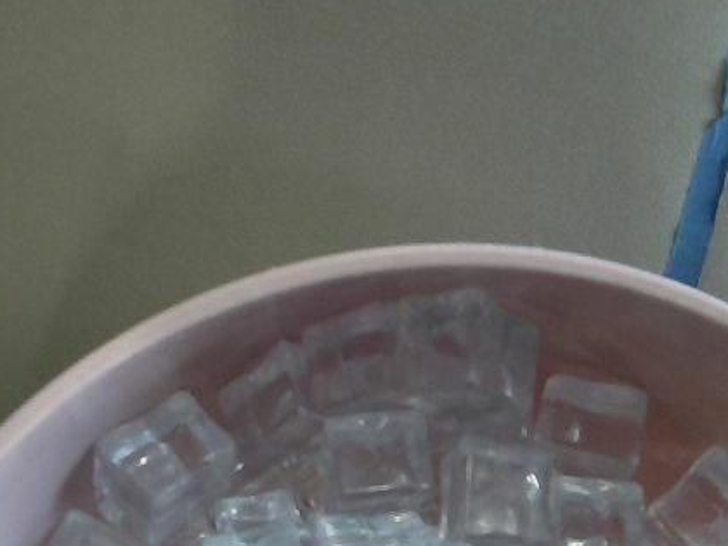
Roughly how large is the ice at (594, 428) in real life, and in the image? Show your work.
Real size ≈ 2.3 cm
Edge pixels: (537, 419), (641, 437)
Apparent size = √((641 - 537)² + (437 - 419)²) = 106 px
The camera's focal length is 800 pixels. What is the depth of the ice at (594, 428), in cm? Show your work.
Distance from the camera = focal length · real size / apparent size = 800 · 2.3 / 106 = 17.4 cm
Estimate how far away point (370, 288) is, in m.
0.140
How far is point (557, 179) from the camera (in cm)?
21.9
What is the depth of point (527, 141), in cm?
21.8
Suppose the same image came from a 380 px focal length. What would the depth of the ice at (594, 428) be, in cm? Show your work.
Distance from the camera = focal length · real size / apparent size = 380 · 2.3 / 106 = 8.2 cm
